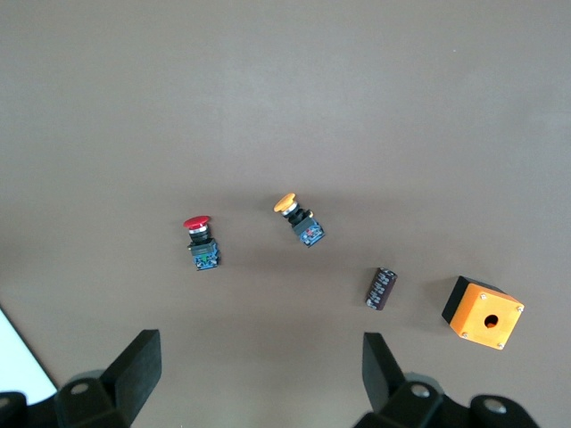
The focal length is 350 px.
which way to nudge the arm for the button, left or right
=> left
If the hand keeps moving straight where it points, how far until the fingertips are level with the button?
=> 36 cm
